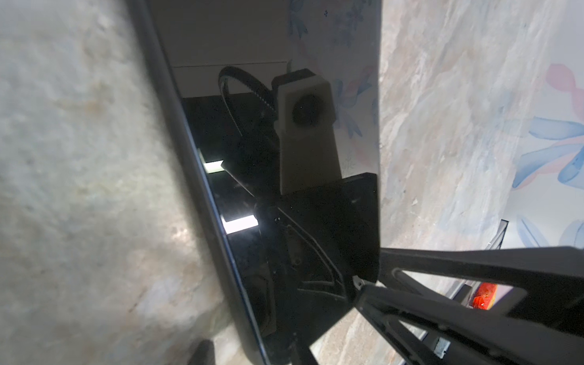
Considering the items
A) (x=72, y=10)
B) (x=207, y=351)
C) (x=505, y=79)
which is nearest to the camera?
(x=72, y=10)

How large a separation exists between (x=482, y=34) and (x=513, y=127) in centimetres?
21.0

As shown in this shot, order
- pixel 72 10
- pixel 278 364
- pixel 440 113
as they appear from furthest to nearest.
pixel 440 113, pixel 278 364, pixel 72 10

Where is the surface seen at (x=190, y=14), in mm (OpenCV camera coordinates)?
(-25, -38, 64)

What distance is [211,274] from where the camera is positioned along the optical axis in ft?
0.280

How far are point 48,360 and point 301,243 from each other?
8.2 centimetres

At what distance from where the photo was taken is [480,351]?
4.01 inches

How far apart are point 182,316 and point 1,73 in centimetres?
7.3

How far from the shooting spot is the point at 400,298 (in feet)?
0.383

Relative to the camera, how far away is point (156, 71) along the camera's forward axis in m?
0.061

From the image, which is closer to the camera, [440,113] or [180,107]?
[180,107]

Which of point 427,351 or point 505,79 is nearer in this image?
point 427,351

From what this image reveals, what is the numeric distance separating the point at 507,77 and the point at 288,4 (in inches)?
11.53

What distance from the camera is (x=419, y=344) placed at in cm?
12.4

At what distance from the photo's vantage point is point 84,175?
5.4 cm

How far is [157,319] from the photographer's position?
74 millimetres

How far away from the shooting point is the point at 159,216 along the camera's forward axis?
2.69 inches

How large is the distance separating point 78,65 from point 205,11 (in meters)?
0.032

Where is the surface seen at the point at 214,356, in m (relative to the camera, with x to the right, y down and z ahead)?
(-0.028, 0.059, 0.089)

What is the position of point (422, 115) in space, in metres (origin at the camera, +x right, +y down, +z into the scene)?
(0.077, -0.037, 0.177)

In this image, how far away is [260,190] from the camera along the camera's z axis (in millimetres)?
88

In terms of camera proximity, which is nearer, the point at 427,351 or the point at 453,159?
the point at 427,351
